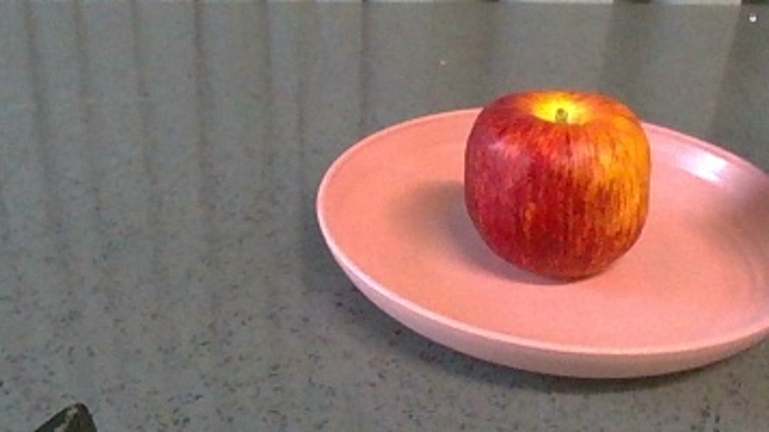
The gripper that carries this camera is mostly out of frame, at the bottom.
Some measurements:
**Question:** Relative to the hand, does the apple fall on the left or right?
**Answer:** Right

**Question:** How far do I need to slide sideways to line up with the plate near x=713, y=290?
**Answer:** 12.1cm to the right

**Question:** From where this photo was taken, how far away is the apple?
**Answer:** 29.5cm

**Question:** How far is the plate from where the picture was taken?
**Answer:** 32.3cm

